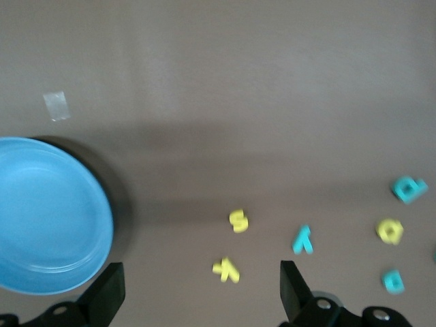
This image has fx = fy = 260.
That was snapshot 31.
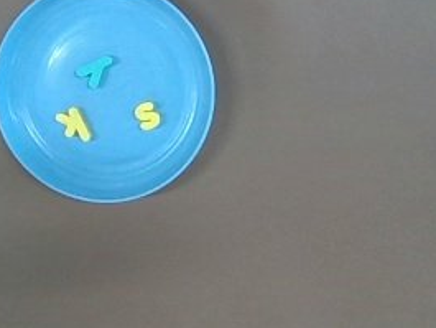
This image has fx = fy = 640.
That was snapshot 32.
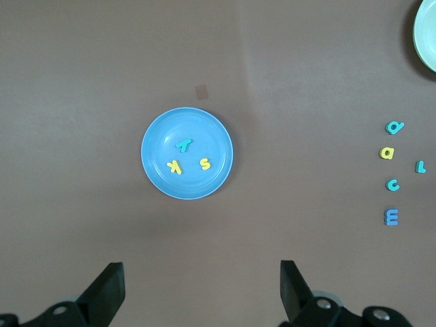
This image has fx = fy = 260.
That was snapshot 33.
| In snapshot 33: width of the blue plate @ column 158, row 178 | 200 mm |
